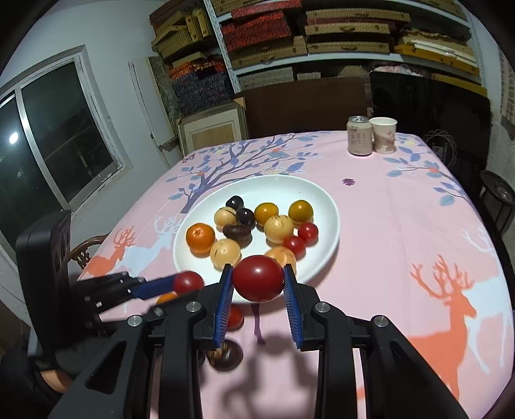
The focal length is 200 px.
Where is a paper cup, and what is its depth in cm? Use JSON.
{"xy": [383, 127], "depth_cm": 36.2}
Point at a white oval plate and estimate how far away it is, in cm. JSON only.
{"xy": [281, 190], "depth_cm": 36.6}
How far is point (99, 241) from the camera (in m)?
0.649
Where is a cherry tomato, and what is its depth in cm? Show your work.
Pixel: (308, 231)
Endpoints: (301, 224), (316, 241)
Size in pixels = sqrt((316 - 301)**2 + (241 - 224)**2) = 23 px
Actual size ~ 3.1 cm
Depth = focal length * actual size / size in pixels = 200 * 3.1 / 23 = 27.0 cm
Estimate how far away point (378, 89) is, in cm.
80.8
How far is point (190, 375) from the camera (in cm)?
4.2
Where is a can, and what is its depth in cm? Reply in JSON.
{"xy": [358, 125], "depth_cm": 38.4}
